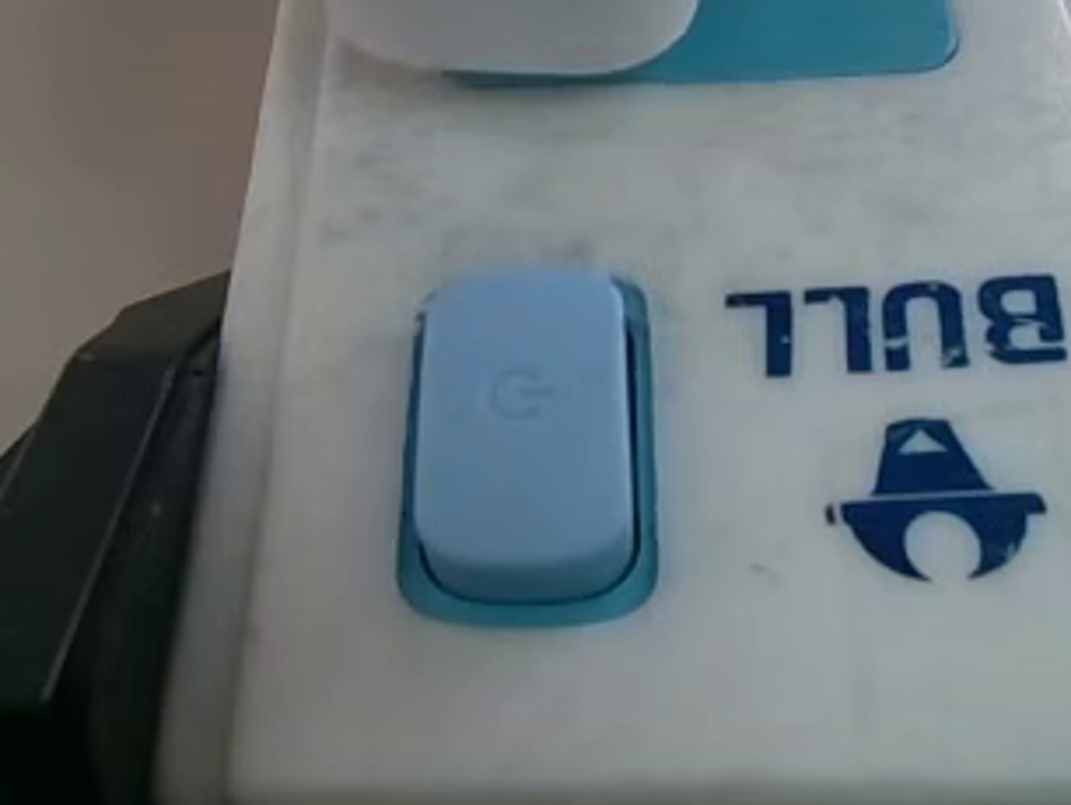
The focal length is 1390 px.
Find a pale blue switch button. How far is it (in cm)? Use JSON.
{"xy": [526, 481], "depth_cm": 7.1}
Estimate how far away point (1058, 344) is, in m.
0.076
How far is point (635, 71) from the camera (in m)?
0.091
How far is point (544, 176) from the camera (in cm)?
8.7
